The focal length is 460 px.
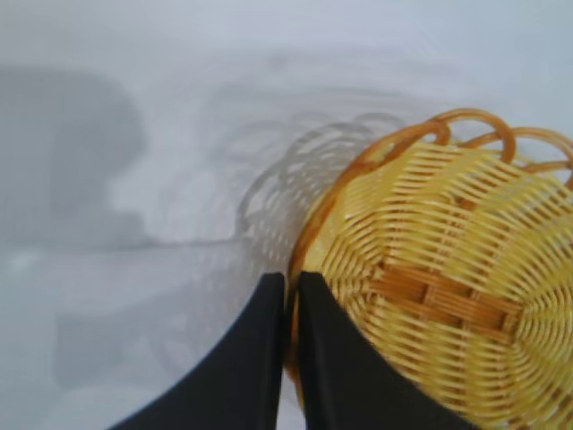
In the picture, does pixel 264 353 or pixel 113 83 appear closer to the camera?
pixel 264 353

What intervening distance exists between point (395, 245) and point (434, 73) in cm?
7.7

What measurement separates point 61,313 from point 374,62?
14.2cm

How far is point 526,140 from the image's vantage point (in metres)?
0.215

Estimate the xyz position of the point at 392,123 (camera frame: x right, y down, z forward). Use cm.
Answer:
(4.0, -3.3, 18.7)

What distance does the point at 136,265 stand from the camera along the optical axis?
0.494ft

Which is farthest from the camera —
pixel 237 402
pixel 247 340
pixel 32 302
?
pixel 32 302

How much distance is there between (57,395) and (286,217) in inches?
3.64

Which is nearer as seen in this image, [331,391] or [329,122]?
[331,391]

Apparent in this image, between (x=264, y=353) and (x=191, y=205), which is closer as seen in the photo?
(x=264, y=353)

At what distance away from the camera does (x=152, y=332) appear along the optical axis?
153 millimetres

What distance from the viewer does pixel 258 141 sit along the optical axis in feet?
0.544

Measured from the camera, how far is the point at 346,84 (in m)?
0.179

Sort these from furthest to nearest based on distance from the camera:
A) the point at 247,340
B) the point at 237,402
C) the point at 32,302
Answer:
the point at 32,302 → the point at 247,340 → the point at 237,402

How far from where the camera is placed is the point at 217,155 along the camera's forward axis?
160 millimetres

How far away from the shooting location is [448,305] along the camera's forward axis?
167 millimetres

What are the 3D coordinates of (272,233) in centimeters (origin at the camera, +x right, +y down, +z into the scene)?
(-0.7, 1.1, 16.9)

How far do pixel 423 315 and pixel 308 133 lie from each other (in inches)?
3.09

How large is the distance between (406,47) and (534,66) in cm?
6.9

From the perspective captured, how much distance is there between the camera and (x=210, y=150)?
159 mm

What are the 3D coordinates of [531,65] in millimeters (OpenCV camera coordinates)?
(109, -63, 213)

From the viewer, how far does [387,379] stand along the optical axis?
0.245 ft
